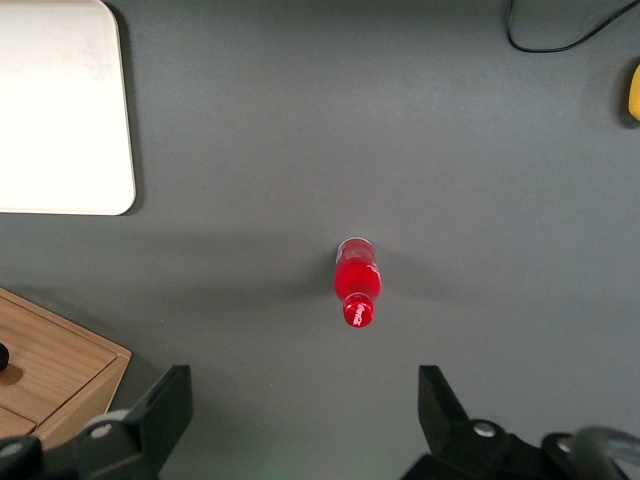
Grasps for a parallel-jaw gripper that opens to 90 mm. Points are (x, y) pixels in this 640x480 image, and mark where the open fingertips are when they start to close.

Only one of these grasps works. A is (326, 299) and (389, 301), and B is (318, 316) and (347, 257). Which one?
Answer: A

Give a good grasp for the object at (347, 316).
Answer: [[332, 302], [383, 299]]

